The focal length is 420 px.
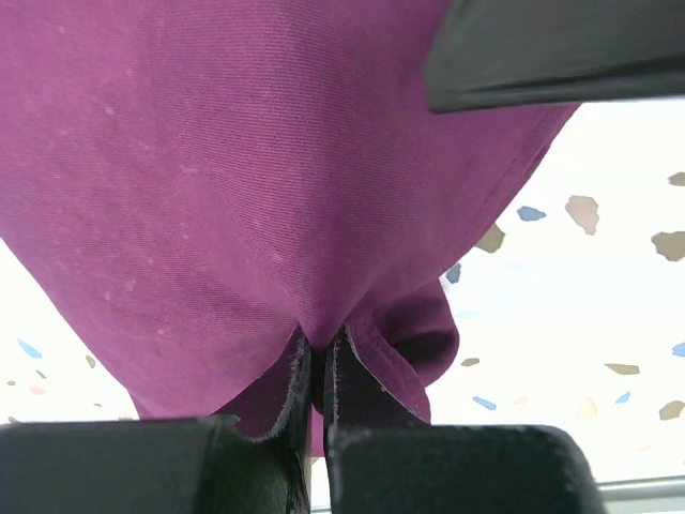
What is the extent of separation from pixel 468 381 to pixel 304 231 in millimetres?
164

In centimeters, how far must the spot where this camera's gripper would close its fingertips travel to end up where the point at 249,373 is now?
4.0

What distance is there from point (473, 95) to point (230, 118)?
0.183 ft

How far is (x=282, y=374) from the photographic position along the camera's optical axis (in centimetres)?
9.8

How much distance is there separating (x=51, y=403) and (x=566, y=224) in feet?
1.232

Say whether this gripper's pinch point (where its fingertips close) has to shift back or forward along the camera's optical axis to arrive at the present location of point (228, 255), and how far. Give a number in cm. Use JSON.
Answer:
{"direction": "back", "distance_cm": 2.0}

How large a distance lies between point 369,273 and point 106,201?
95 mm

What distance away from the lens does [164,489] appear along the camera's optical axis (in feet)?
0.098

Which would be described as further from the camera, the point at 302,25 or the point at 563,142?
the point at 563,142

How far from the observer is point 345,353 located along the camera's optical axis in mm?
113

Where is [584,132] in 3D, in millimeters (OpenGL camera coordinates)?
(91, 50, -160)

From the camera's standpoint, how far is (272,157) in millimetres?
99

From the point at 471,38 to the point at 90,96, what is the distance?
0.379 feet

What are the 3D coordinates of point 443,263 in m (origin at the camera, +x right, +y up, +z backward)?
(0.031, -0.001, -0.139)

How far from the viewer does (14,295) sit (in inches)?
10.56

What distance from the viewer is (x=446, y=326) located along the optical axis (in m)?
0.173

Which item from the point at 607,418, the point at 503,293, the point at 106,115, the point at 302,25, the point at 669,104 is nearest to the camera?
the point at 302,25

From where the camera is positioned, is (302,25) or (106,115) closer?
(302,25)

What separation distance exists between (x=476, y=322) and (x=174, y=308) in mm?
141

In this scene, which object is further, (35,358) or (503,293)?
(35,358)

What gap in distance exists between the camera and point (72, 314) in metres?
0.172

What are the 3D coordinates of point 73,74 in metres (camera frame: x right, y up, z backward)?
(-0.086, 0.058, -0.129)

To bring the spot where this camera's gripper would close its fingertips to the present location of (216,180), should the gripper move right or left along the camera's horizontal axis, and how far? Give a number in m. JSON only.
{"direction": "left", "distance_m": 0.027}

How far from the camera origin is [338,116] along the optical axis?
0.093 meters

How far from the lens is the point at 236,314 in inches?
5.80

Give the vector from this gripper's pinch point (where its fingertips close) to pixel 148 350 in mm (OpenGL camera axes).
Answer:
(-73, -12, -20)

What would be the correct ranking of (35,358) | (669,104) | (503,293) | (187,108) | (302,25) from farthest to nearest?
(35,358) → (503,293) → (669,104) → (187,108) → (302,25)
